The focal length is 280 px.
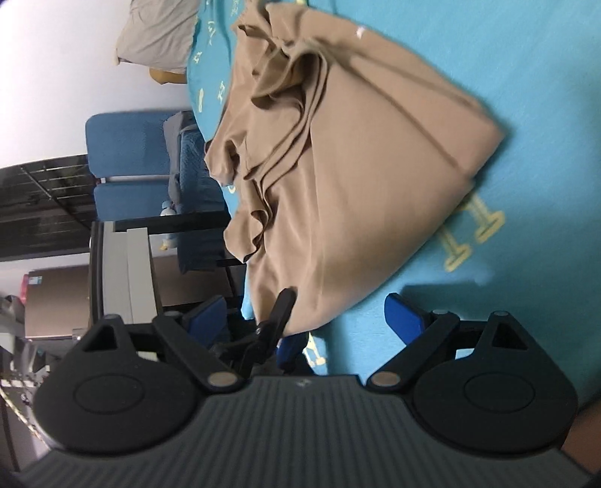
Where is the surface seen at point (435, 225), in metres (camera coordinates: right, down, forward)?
(0.064, -0.005, 0.128)

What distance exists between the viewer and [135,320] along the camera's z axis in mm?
647

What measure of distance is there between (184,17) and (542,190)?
3.719 feet

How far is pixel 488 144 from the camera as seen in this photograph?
94mm

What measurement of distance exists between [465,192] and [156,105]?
4.910ft

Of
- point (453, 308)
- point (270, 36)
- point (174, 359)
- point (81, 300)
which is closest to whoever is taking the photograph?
point (174, 359)

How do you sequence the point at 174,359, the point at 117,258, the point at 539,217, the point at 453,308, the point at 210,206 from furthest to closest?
1. the point at 210,206
2. the point at 117,258
3. the point at 453,308
4. the point at 539,217
5. the point at 174,359

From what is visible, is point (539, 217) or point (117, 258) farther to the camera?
point (117, 258)

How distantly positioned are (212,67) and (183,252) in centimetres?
104.6

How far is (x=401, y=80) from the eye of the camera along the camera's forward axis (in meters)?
0.122

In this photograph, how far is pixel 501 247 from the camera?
0.107 meters

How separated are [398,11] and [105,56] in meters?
1.381

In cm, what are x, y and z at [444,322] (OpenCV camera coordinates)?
(4.6, 2.9, 8.2)

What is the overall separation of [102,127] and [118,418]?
5.196ft

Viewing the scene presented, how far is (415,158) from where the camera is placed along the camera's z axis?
4.76 inches

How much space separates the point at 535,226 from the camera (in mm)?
91

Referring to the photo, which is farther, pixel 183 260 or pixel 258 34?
pixel 183 260

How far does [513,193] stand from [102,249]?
97.3 cm

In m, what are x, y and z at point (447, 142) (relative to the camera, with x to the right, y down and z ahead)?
(0.063, -0.041, 0.107)

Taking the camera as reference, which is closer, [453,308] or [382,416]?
[382,416]

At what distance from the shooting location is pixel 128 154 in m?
1.256

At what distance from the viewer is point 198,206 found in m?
1.214

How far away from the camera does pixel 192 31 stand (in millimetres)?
764
